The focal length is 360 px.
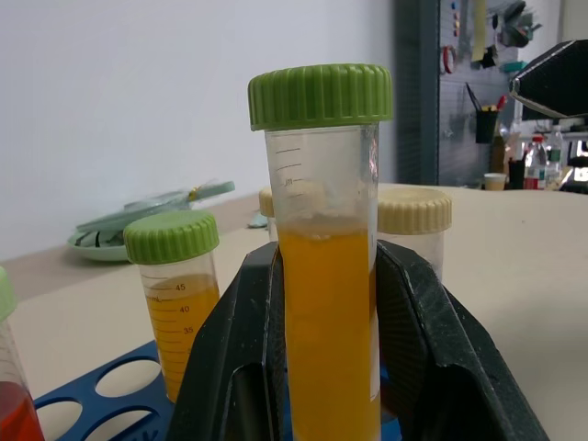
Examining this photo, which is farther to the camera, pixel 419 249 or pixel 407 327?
pixel 419 249

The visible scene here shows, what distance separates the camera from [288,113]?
0.239 feet

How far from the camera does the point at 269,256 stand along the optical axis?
0.286 feet

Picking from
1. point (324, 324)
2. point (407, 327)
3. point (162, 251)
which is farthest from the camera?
point (162, 251)

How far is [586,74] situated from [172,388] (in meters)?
0.206

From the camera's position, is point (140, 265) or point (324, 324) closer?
point (324, 324)

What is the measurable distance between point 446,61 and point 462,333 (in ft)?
4.435

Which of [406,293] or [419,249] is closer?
[406,293]

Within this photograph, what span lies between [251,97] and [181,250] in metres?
0.069

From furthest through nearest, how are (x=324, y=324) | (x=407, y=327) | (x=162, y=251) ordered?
(x=162, y=251) > (x=324, y=324) > (x=407, y=327)

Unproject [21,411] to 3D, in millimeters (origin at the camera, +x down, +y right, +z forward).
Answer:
(55, -79, 104)

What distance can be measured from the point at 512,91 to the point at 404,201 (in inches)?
2.66

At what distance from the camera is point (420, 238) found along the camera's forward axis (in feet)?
0.445

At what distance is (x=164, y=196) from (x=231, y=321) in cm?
52.9

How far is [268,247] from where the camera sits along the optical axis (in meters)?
0.094

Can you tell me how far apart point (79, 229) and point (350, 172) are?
19.62 inches

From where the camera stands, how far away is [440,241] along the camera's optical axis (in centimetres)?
14.0

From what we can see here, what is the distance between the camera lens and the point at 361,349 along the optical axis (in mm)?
90

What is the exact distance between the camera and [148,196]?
64.9 centimetres

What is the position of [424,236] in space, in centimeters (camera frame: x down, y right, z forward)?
(0.6, 4.9, 13.5)

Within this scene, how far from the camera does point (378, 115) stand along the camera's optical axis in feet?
0.248

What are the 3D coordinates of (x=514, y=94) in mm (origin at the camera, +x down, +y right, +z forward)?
(-53, 91, 148)

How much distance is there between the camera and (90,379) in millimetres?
163
